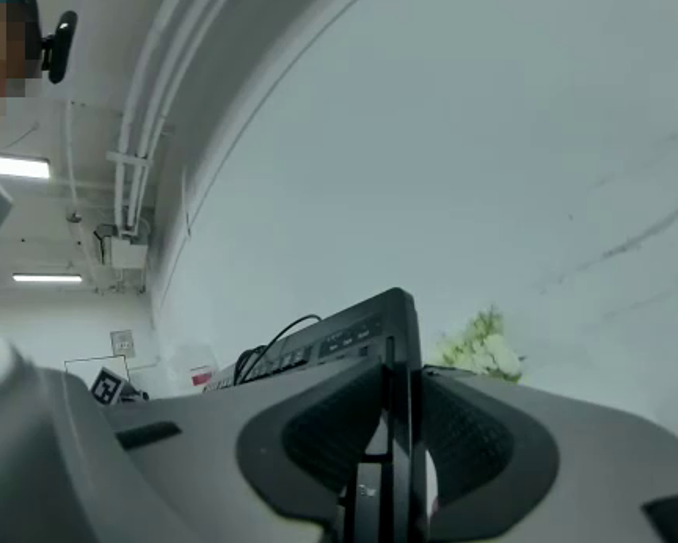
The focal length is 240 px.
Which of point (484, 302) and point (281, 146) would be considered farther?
point (281, 146)

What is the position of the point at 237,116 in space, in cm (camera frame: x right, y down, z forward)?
(-66.9, -92.0, 129.2)

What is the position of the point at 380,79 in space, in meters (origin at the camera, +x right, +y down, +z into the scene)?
(0.091, -0.537, 0.536)

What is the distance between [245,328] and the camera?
1118 mm

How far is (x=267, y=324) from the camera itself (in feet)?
3.145

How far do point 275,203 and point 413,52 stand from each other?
68.4cm

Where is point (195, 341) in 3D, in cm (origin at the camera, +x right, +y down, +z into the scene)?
(-120.5, 58.4, 191.2)

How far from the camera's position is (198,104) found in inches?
82.62

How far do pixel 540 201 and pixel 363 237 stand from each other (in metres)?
0.408

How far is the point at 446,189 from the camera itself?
1.417ft

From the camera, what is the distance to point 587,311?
0.258 m

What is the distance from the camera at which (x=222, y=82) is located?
1.664 m

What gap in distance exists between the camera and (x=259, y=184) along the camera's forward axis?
38.88 inches

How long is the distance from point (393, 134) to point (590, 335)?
0.604 metres

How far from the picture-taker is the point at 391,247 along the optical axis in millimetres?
535

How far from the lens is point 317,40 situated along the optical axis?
2.451 feet

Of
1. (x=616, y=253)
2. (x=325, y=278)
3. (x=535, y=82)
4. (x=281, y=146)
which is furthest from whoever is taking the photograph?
(x=281, y=146)

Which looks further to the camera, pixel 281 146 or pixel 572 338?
pixel 281 146

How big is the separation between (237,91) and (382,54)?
4.309 feet

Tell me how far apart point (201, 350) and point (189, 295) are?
576 mm

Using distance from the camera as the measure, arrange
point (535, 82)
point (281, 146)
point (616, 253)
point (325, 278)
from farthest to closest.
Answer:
point (281, 146)
point (325, 278)
point (535, 82)
point (616, 253)

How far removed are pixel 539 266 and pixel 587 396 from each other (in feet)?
0.855
